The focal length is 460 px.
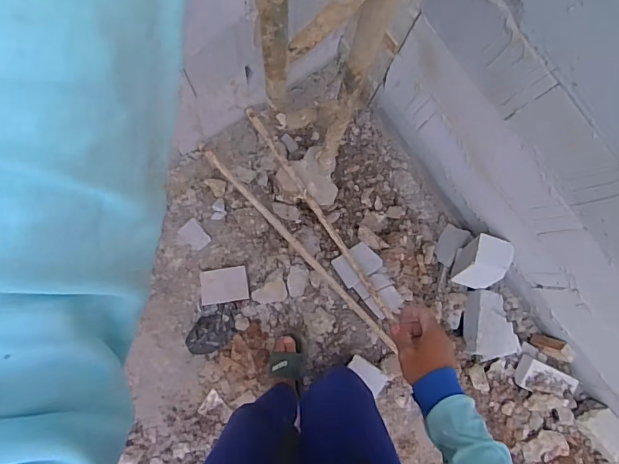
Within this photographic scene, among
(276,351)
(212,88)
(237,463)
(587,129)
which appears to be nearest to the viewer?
(237,463)

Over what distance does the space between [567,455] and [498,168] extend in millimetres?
1059

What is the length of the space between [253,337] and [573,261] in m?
0.928

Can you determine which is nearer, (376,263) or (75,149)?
(75,149)

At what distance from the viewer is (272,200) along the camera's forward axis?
151.3 centimetres

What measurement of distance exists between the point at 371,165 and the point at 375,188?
0.290 feet

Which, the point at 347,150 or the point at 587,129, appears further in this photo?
the point at 347,150

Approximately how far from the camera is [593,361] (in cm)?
138.8

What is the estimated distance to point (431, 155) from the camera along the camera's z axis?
1.418 m

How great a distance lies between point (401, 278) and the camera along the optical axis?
1.458m

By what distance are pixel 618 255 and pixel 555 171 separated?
0.229 m

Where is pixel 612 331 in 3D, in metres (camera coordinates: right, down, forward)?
(0.825, 0.271, 1.204)

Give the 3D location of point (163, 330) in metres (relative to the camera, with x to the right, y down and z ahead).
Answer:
(-0.438, 0.298, 1.417)

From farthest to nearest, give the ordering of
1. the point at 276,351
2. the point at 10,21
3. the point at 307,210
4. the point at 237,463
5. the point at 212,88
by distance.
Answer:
the point at 307,210 → the point at 276,351 → the point at 212,88 → the point at 237,463 → the point at 10,21

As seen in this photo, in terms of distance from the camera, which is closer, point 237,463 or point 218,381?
point 237,463

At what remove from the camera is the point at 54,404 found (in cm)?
15.5

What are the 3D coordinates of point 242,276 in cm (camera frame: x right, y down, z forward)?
(-20.0, 13.6, 140.6)

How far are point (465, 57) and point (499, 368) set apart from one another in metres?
1.006

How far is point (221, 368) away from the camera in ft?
4.613

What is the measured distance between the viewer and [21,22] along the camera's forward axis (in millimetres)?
112

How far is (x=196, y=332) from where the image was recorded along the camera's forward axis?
1413mm

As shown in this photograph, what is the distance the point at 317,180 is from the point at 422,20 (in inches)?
22.45

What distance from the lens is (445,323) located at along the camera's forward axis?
1509 millimetres
